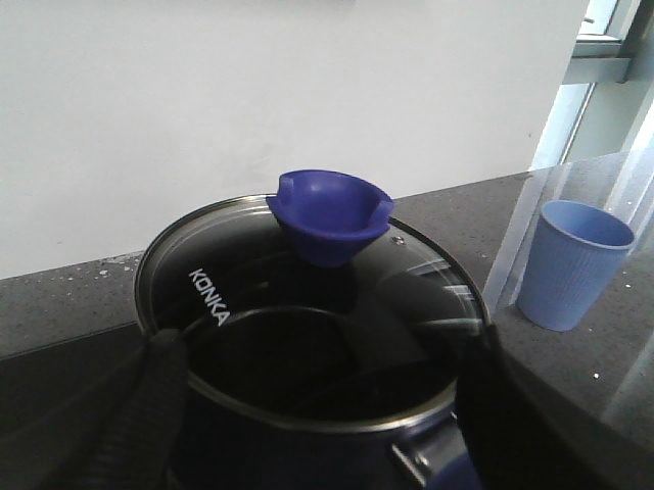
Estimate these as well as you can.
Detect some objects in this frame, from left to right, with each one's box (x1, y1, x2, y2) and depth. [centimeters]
black cooking pot: [136, 196, 487, 490], 19.1 cm
blue cup: [267, 169, 394, 267], 24.2 cm
blue cup: [516, 200, 635, 331], 42.5 cm

